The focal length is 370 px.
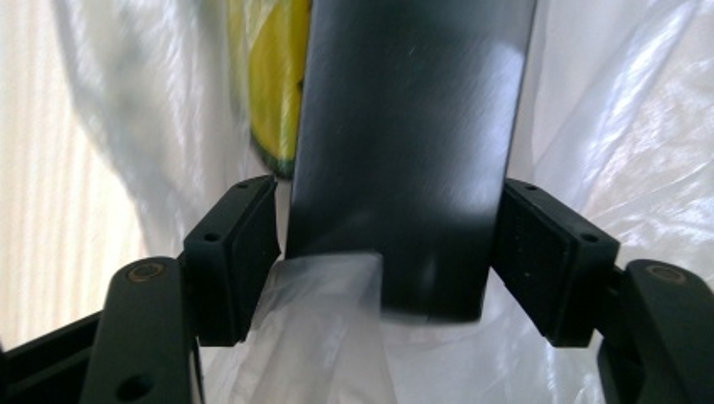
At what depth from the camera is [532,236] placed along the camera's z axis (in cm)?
8.3

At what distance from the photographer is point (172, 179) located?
13.6cm

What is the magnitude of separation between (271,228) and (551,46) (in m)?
0.115

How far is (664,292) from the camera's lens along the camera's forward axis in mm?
63

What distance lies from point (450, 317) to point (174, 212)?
0.357 feet

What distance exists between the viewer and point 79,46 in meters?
0.138

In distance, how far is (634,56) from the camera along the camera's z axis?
0.127 metres

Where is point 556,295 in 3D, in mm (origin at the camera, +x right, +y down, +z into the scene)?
(42, 19, 76)

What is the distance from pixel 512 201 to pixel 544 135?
5.7cm

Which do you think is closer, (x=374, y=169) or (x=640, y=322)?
(x=640, y=322)

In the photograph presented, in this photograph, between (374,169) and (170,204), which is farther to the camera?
(170,204)

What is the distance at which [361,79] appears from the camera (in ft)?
0.273

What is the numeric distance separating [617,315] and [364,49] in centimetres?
7.5

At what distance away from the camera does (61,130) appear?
142 mm

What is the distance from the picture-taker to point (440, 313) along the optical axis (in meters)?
0.091

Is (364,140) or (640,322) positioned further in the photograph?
(364,140)

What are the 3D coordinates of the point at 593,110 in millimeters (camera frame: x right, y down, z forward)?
(85, -33, 130)
